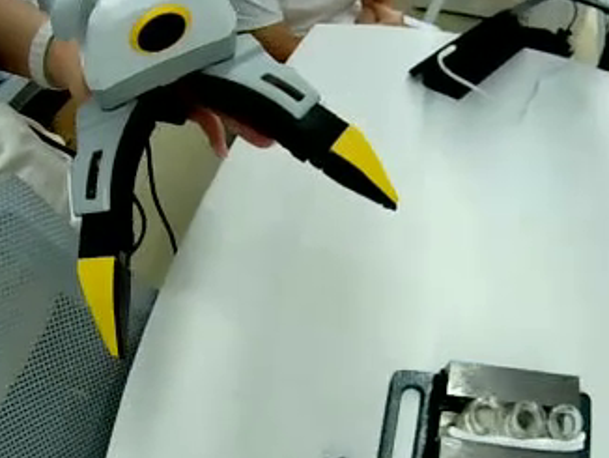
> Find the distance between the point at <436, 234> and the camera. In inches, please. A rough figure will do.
About 11 inches.
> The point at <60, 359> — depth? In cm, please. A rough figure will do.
About 24 centimetres.
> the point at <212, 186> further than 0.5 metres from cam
No.
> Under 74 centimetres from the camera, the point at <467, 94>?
Yes.
